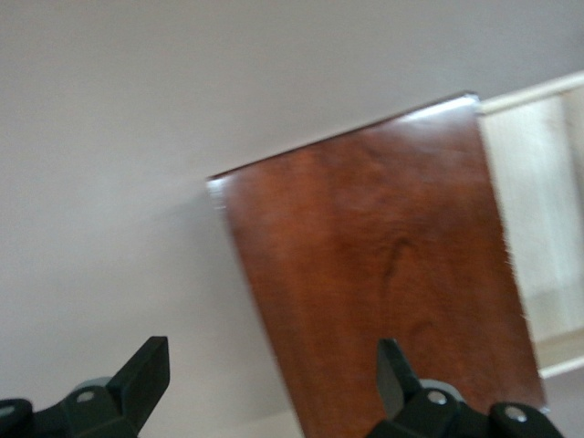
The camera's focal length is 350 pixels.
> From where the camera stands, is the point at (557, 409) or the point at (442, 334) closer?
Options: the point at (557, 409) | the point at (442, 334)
the point at (442, 334)
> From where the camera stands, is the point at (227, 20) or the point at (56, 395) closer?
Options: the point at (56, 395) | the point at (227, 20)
the point at (227, 20)
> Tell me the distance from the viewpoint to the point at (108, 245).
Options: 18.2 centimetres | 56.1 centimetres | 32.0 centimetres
56.1 centimetres
